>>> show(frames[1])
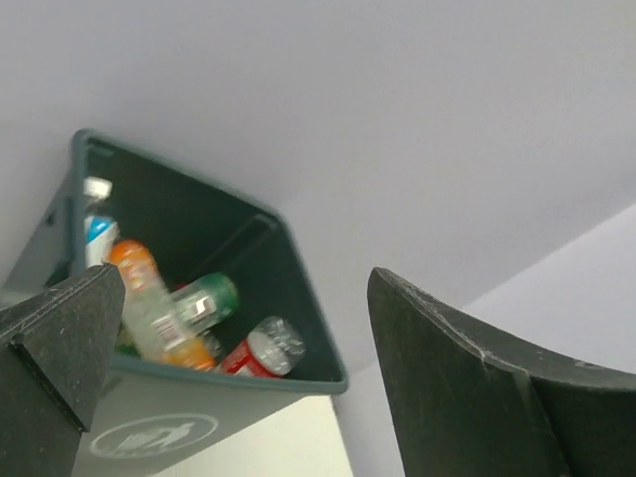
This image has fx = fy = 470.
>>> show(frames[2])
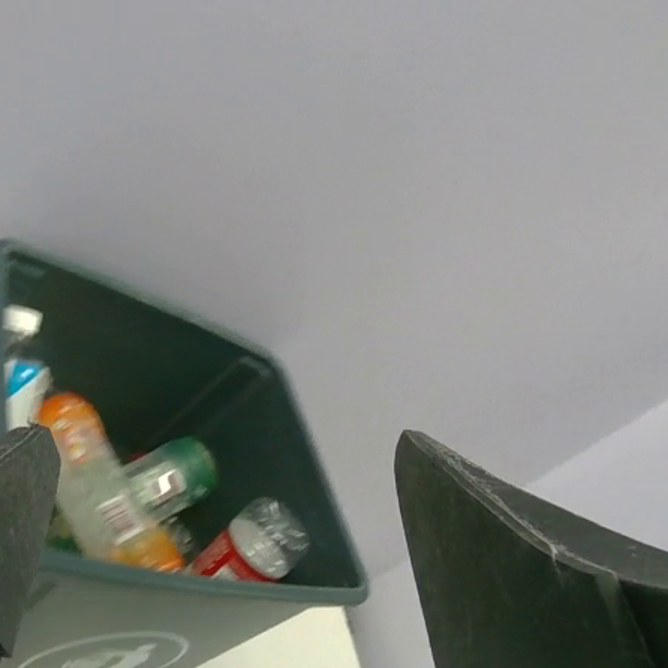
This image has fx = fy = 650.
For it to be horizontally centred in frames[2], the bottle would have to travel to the right.
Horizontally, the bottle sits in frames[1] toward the left.
